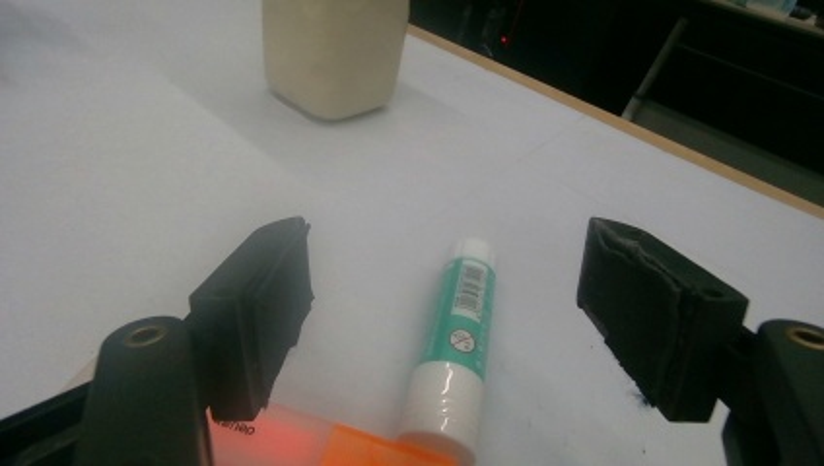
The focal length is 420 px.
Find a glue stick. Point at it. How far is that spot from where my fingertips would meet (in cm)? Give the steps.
Where the fingertips would meet: at (444, 257), depth ≈ 11.2 cm
Glue stick: at (442, 412), depth ≈ 12.9 cm
Ahead = object depth - fingertip depth = 12.9 - 11.2 = 1.7 cm
Right of the fingertips ≈ 0.1 cm
Down from the fingertips ≈ 4.8 cm
Distance = √(ahead² + right² + down²) = √(1.7² + 0.1² + 4.8²) = 5.1 cm
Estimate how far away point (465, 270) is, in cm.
17.9
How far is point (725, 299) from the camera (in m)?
0.065
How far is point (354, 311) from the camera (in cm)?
18.3
